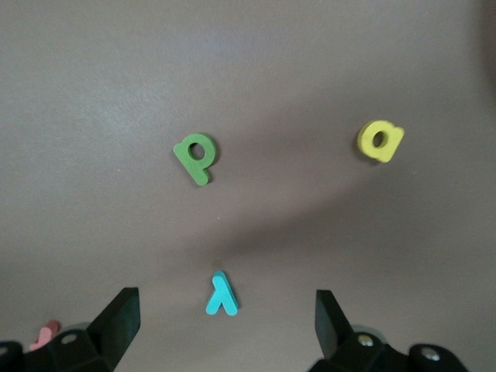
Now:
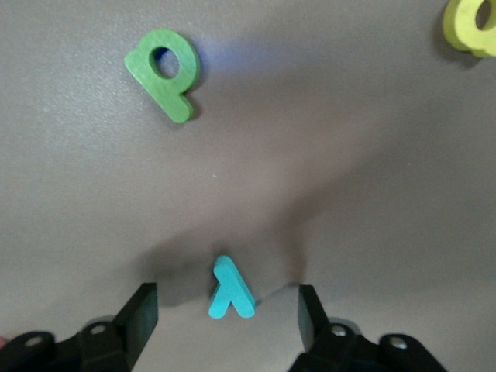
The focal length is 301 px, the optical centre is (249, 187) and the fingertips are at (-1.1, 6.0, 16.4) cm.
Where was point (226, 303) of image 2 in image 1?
[218, 303]
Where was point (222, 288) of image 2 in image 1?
[217, 293]
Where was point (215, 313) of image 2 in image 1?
[210, 310]
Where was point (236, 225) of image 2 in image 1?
[229, 250]
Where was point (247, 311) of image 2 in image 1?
[232, 310]
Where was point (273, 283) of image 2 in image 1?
[252, 291]
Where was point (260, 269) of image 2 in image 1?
[243, 281]
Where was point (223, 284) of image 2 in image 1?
[217, 290]
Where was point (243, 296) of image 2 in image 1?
[230, 299]
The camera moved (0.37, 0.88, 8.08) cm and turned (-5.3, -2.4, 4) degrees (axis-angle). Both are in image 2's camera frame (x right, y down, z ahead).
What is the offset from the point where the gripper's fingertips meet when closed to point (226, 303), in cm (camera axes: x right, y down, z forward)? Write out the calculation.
Match in image 1: (218, 303)
Lens distortion: small
Corrected for the turn = (218, 303) rotated by (5.3, 2.4, -4) degrees = (238, 273)
Parallax in y = 273 − 303 = -30 px
Pixels from centre = 273 − 187 = 86 px
Depth = (focal length × move down − pixels from centre × move ahead) ÷ parallax = (301 × 0.88 − 86 × 8.08) ÷ (-30) = (264.88 − 694.88) ÷ (-30) = -430 ÷ (-30) = 14.3 cm
Right of the camera = (x − centre x) × depth ÷ focal length = (226 − 249) × 14.3 ÷ 301 = -1.1 cm
Down from the camera = (y − centre y) × depth ÷ focal length = (303 − 187) × 14.3 ÷ 301 = 5.5 cm
From the fingertips = (right, down, depth) − fingertips = (-1.1, 5.5, 14.3) − (-1.1, 6.0, 16.4) = (0.0, -0.5, -2.1) cm
If I closed now, would that point be between the fingertips? yes
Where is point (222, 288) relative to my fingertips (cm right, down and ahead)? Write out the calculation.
Match in image 1: (217, 293)
Lens distortion: small
Corrected for the turn = (217, 293) rotated by (5.3, 2.4, -4) degrees = (237, 264)
Parallax in y = 264 − 288 = -24 px
Pixels from centre = 264 − 187 = 77 px
Depth = (focal length × move down − pixels from centre × move ahead) ÷ parallax = (301 × 0.88 − 77 × 8.08) ÷ (-24) = (264.88 − 622.16) ÷ (-24) = -357.28 ÷ (-24) = 14.9 cm
Right of the camera = (x − centre x) × depth ÷ focal length = (222 − 249) × 14.9 ÷ 301 = -1.3 cm
Down from the camera = (y − centre y) × depth ÷ focal length = (288 − 187) × 14.9 ÷ 301 = 5.0 cm
From the fingertips = (right, down, depth) − fingertips = (-1.3, 5.0, 14.9) − (-1.1, 6.0, 16.4) = (-0.2, -1.0, -1.5) cm
If I closed now, would that point be between the fingertips? maybe
